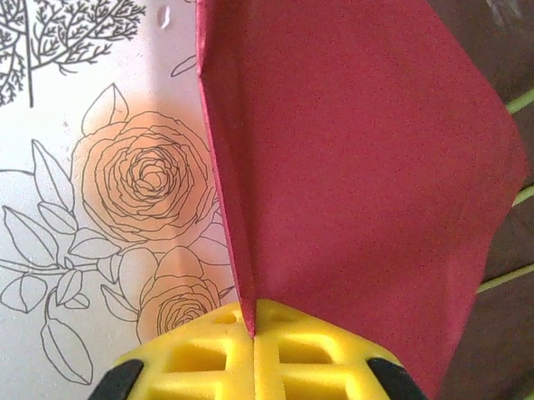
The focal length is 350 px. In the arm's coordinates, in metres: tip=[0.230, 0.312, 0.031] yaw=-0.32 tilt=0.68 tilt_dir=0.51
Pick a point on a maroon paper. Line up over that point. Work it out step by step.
Maroon paper: at (370, 161)
Where the gripper would land: (222, 299)
Offset right in the image ≈ 0.056 m
Offset up in the image ≈ 0.045 m
Image right, in the arm's axes = (cos(yaw), sin(yaw)) = (cos(-0.32), sin(-0.32)) = (0.949, -0.315)
Image up, in the arm's axes = (-sin(yaw), cos(yaw)) = (0.315, 0.949)
Move = offset right · image right + offset up · image up = 0.056 · (0.949, -0.315) + 0.045 · (0.315, 0.949) = (0.067, 0.025) m
Target = tip + move = (0.230, 0.312) + (0.067, 0.025) = (0.297, 0.337) m
Length of the move = √(0.067² + 0.025²) = 0.072 m
Lined up already (within 0.02 m)? 0.072 ≥ 0.02, so no
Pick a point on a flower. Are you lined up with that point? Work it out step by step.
Flower: at (143, 170)
Where the gripper would land: (222, 299)
Offset right in the image ≈ -0.024 m
Offset up in the image ≈ 0.041 m
Image right, in the arm's axes = (cos(yaw), sin(yaw)) = (cos(-0.32), sin(-0.32)) = (0.949, -0.315)
Image up, in the arm's axes = (-sin(yaw), cos(yaw)) = (0.315, 0.949)
Move = offset right · image right + offset up · image up = -0.024 · (0.949, -0.315) + 0.041 · (0.315, 0.949) = (-0.010, 0.046) m
Target = tip + move = (0.230, 0.312) + (-0.010, 0.046) = (0.220, 0.358) m
Length of the move = √((-0.010)² + 0.046²) = 0.047 m
Lined up (within 0.02 m)? 0.047 ≥ 0.02, so no
